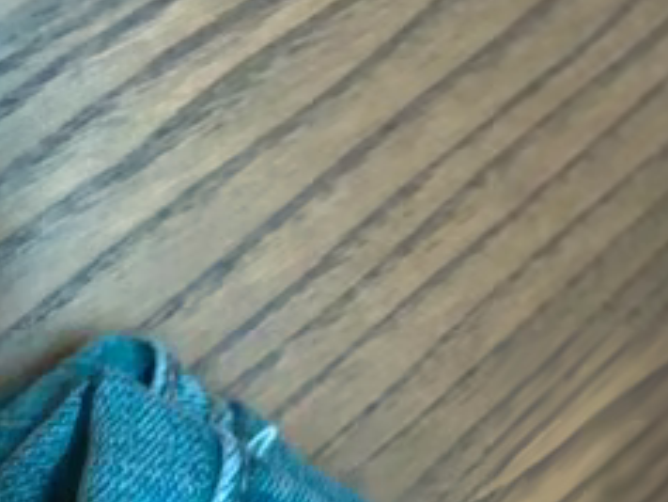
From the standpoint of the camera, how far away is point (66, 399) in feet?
0.353

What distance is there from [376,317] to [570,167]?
47 millimetres

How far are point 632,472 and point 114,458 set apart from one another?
0.355ft

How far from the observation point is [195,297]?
0.126 metres

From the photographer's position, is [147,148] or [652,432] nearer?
[147,148]

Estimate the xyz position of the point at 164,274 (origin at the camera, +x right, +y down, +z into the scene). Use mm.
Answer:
(-23, 3, 123)

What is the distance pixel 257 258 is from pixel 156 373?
0.024 metres

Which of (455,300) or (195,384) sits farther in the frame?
(455,300)

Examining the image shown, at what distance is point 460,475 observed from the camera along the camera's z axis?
5.90 inches

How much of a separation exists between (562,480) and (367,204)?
2.49 inches

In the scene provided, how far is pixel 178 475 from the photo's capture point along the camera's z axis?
10.2cm

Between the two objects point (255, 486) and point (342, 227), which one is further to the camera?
point (342, 227)

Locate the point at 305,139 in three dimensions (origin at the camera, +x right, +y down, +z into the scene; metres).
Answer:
(-0.004, -0.016, 0.134)

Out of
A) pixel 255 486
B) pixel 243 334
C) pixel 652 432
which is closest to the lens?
pixel 255 486

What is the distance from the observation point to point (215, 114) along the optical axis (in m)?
0.127

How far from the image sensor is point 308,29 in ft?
0.440

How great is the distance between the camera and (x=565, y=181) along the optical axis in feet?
0.527

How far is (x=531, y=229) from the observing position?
15.6 centimetres

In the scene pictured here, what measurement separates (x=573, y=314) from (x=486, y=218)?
0.026 meters

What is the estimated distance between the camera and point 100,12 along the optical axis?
4.67 inches

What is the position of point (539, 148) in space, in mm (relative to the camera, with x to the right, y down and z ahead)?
(35, -17, 157)

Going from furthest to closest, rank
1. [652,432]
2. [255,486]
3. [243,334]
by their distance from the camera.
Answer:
1. [652,432]
2. [243,334]
3. [255,486]
